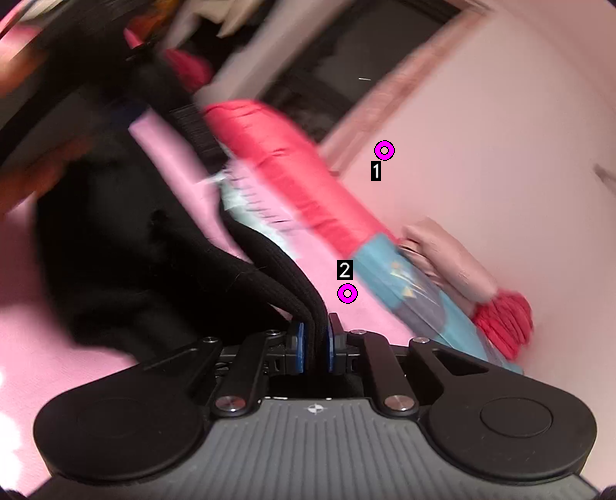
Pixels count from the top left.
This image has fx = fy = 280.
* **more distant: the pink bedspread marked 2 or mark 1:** mark 1
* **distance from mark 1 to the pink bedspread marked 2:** 126.8cm
